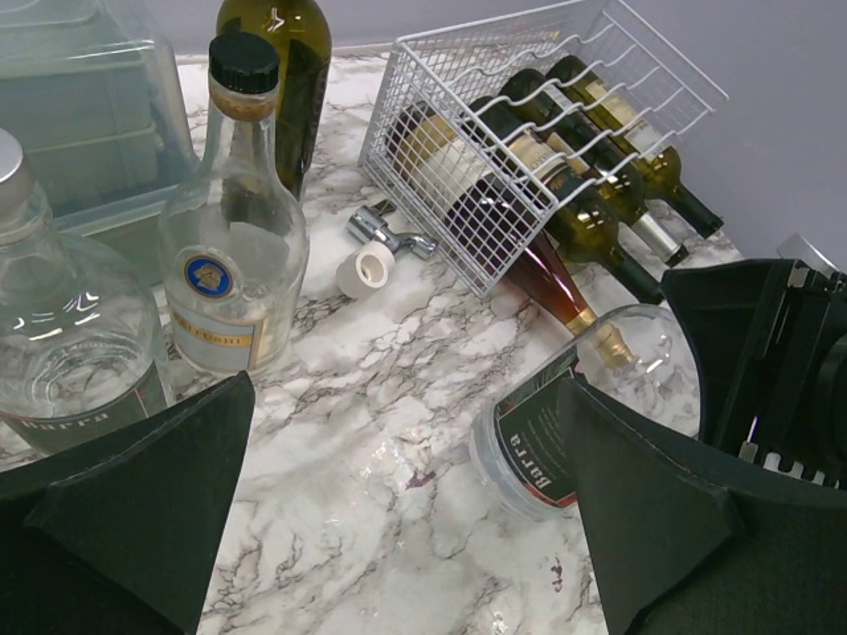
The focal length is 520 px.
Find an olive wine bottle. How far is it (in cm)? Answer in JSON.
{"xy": [659, 166], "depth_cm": 63.7}
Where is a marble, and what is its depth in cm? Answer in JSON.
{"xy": [365, 528], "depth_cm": 38.3}
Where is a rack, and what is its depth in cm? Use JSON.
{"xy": [507, 40], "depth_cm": 59.0}
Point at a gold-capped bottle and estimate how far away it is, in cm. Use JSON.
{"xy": [293, 25], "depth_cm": 32.0}
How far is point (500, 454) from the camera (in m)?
0.346
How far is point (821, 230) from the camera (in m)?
0.674
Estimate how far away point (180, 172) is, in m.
0.341
